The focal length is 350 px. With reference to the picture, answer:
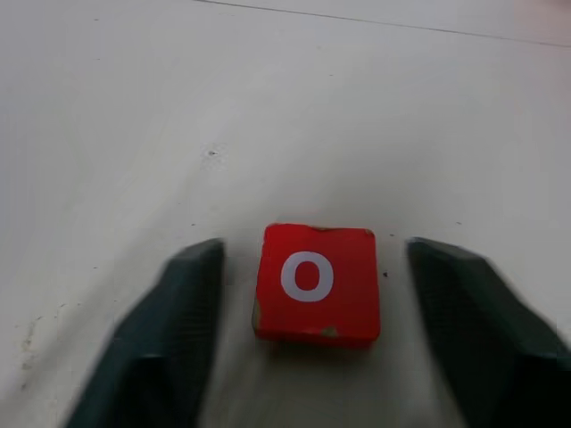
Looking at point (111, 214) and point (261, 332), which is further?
point (111, 214)

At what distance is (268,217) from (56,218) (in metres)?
0.065

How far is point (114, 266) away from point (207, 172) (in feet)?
0.132

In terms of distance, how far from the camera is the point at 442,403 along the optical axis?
3.03 inches

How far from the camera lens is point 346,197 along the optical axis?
0.356 ft

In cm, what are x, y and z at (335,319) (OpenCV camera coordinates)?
(1.2, 2.4, 7.8)

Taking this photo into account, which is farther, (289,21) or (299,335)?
(289,21)

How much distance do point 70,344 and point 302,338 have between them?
0.186 feet

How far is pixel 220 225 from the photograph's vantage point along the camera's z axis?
0.104 m

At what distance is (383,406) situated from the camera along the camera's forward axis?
0.078 m

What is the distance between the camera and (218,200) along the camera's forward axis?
109mm

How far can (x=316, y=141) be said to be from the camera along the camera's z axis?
0.402 ft

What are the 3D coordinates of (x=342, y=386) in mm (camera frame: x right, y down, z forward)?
(14, 39, 80)

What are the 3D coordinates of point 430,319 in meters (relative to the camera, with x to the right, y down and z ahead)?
(0.036, 0.026, 0.085)

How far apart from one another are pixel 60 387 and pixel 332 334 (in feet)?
0.207

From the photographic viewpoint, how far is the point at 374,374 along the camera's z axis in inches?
3.20

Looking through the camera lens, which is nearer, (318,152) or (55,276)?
(55,276)

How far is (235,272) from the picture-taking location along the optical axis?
95 mm

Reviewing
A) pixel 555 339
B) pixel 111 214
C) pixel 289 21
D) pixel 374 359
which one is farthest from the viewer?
pixel 289 21

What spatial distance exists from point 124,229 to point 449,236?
94 millimetres

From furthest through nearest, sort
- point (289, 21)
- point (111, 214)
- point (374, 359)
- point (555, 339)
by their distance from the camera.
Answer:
point (289, 21), point (111, 214), point (374, 359), point (555, 339)

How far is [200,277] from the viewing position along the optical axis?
0.083 m

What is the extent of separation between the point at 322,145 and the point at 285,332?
6.7cm
